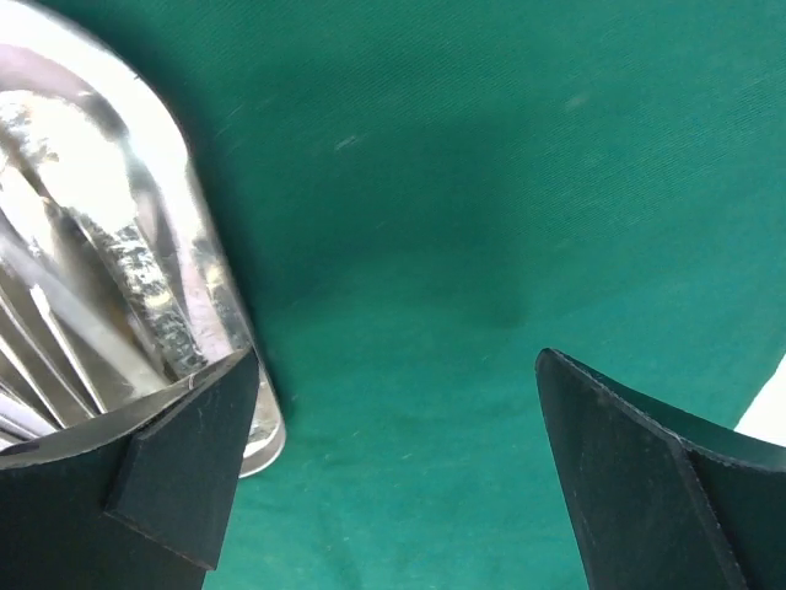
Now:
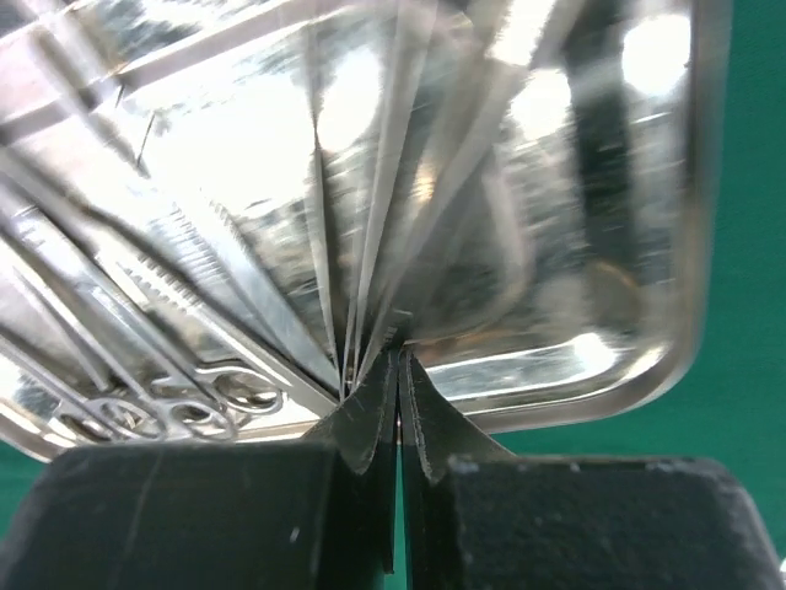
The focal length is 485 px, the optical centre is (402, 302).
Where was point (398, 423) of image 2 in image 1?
on the gripper
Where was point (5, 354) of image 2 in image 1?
out of view
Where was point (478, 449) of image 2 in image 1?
on the gripper
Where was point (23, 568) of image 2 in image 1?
on the gripper
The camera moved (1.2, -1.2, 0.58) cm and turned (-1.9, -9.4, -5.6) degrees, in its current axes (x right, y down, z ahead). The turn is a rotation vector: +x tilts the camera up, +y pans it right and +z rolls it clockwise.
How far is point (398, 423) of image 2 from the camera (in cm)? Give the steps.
Match in image 1: it moves with the camera, so can't triangulate
Depth by eye ≈ 9.7 cm
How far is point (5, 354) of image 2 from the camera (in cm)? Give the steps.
Match in image 1: out of view, so can't triangulate
Depth by eye ≈ 16.9 cm
